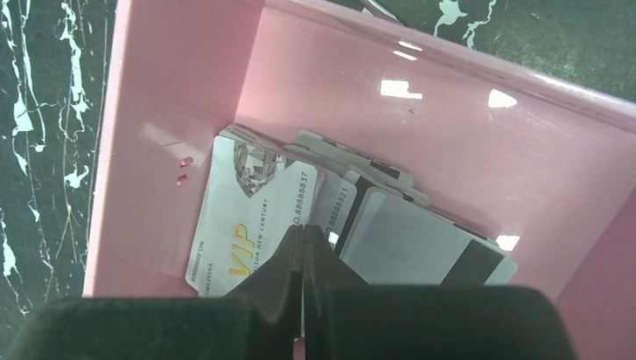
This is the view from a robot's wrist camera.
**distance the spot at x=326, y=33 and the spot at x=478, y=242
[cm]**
10.2 centimetres

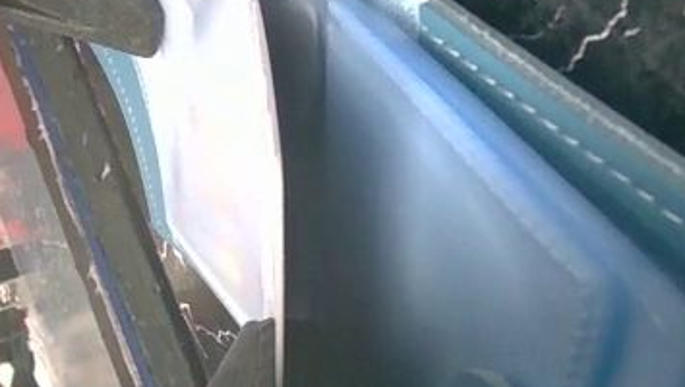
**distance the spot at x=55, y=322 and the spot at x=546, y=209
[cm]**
53.9 centimetres

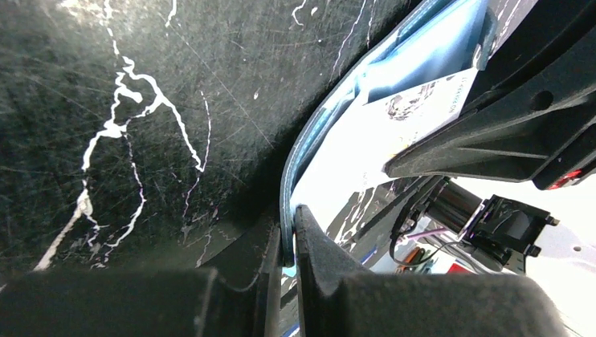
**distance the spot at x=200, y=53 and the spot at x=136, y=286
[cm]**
5.9 centimetres

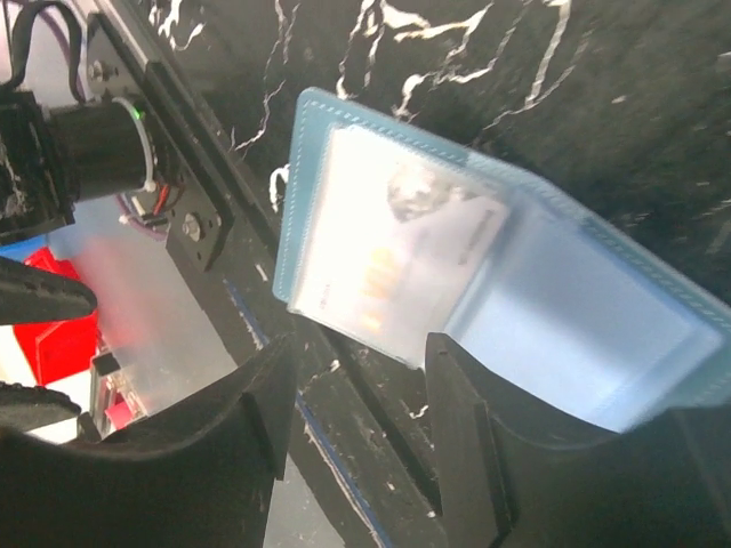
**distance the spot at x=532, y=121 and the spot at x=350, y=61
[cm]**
8.3 centimetres

